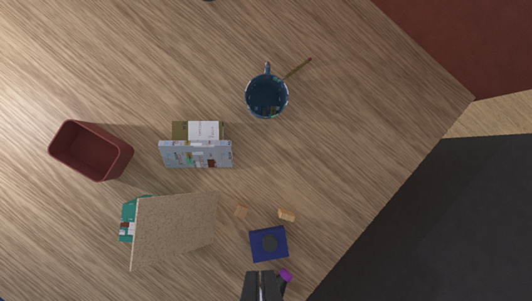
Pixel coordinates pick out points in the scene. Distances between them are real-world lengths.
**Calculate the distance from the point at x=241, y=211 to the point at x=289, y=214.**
approx. 10.7 cm

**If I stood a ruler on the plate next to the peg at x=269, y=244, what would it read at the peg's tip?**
approx. 2.1 cm

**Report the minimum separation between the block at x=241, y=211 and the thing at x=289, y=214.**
approx. 6.9 cm

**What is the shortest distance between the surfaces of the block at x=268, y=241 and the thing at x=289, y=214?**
approx. 2.2 cm

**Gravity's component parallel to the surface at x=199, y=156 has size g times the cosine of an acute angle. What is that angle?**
approx. 41°

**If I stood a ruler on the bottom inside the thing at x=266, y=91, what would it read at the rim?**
approx. 8.4 cm

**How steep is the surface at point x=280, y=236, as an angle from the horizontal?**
approx. 0°

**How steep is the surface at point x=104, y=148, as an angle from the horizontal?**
approx. 0°

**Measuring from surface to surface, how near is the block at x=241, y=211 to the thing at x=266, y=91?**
approx. 19.8 cm

